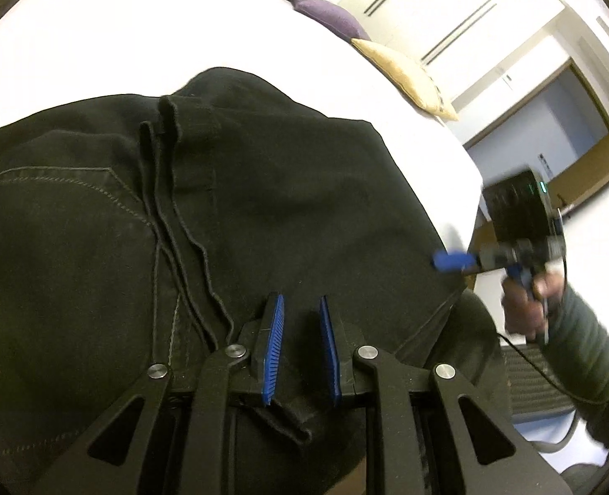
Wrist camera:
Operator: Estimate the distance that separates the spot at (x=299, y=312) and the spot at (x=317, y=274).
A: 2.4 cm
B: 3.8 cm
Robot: A
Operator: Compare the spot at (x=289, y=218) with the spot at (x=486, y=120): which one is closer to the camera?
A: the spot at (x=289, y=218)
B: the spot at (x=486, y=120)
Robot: A
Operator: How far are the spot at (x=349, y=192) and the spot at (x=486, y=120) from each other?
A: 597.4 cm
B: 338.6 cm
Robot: B
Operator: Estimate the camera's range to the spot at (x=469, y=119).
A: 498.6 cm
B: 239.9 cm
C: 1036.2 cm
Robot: B
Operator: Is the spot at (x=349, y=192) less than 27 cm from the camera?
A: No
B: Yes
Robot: B
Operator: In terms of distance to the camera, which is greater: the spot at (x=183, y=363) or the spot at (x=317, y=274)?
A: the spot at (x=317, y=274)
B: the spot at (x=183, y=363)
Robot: A
